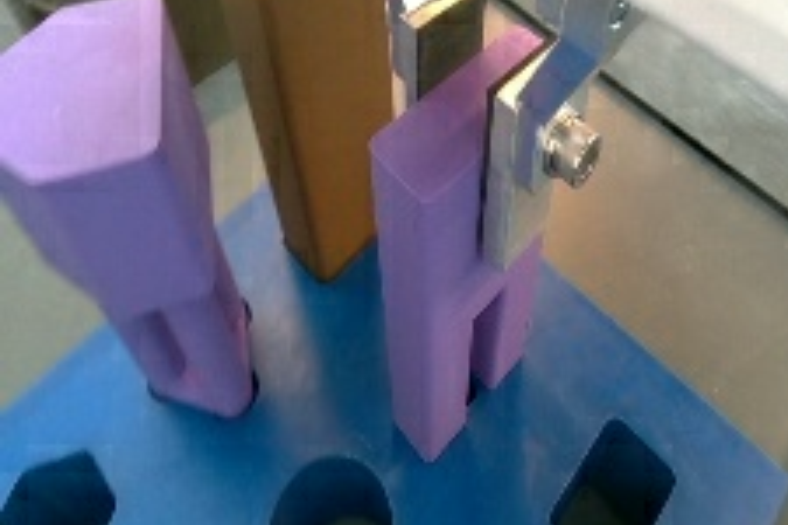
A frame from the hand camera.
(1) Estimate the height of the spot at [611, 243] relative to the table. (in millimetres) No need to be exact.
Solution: 0
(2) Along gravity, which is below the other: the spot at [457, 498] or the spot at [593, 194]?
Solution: spot at [593, 194]
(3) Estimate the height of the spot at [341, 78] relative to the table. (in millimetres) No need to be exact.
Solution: 115
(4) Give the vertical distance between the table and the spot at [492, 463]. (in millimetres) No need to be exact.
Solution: 48
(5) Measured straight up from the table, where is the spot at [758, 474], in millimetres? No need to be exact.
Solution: 48
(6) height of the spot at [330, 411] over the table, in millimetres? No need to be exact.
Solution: 48
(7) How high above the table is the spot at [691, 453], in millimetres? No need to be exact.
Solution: 48
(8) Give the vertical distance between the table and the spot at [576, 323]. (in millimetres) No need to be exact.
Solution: 48
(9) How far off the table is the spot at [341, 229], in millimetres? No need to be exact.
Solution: 65
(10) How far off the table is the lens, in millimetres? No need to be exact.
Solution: 234
